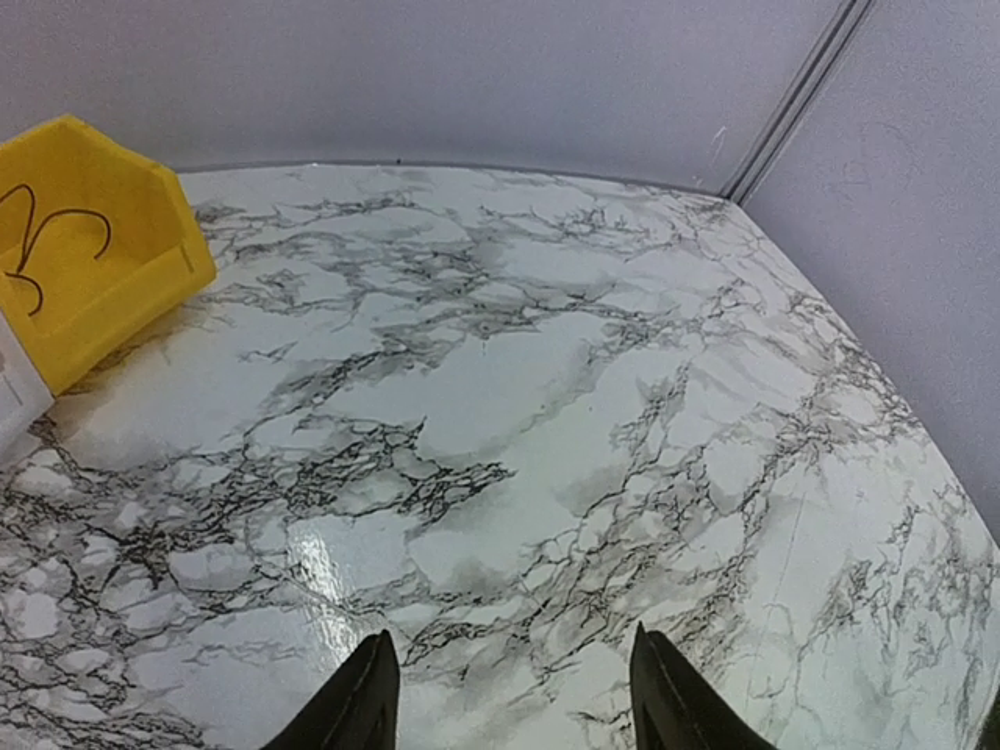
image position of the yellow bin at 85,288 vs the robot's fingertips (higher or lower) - higher
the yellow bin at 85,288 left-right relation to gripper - left
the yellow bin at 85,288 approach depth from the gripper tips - 19.6 centimeters
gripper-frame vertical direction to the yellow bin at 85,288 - up
